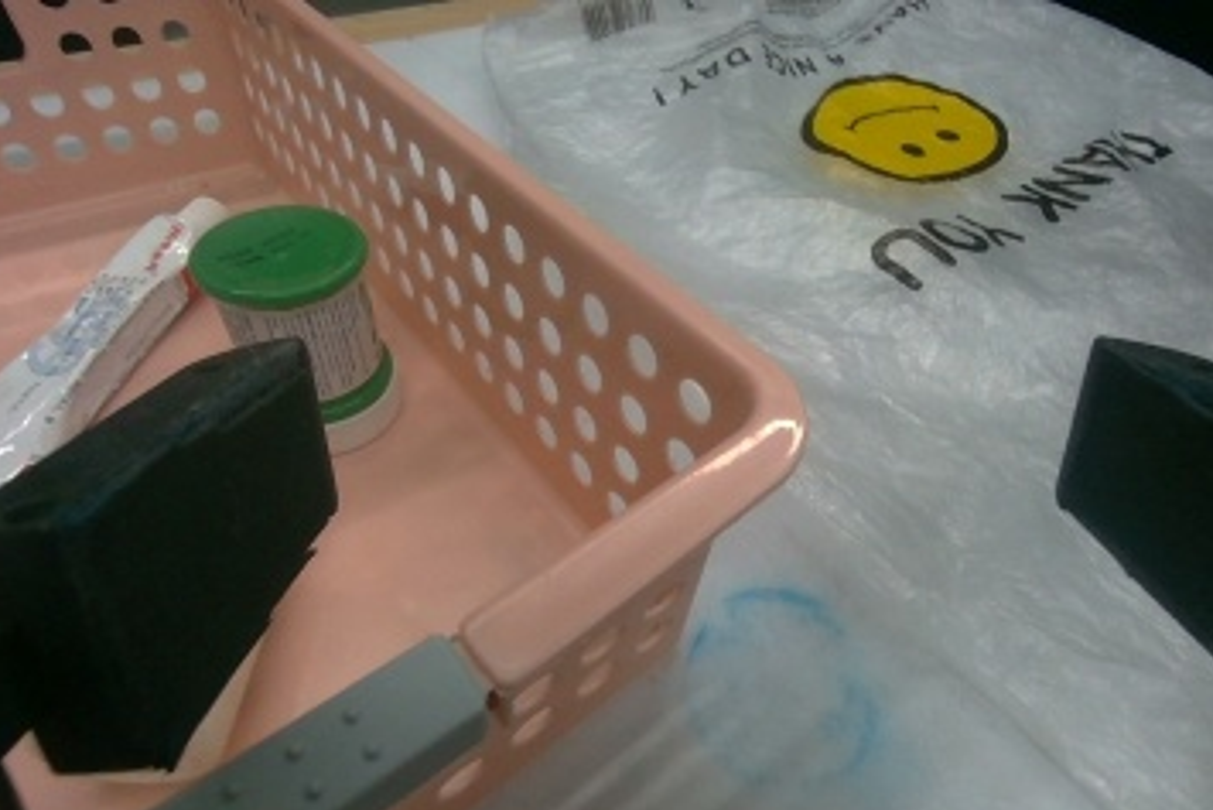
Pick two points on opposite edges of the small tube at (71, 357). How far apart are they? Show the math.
Real span ≈ 2.3 cm
Endpoints: (48, 333), (108, 394)
Span in pixels = sqrt((108 - 48)^2 + (394 - 333)^2) = 86 px
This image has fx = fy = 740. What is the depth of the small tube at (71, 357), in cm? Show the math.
Depth = focal length * real span / span in pixels = 740 * 2.3 / 86 = 19.8 cm
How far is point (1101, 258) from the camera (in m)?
0.309
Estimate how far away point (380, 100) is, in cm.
19.0
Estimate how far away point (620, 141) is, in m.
0.335
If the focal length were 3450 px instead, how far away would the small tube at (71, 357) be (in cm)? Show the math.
Depth = focal length * real span / span in pixels = 3450 * 2.3 / 86 = 92.3 cm
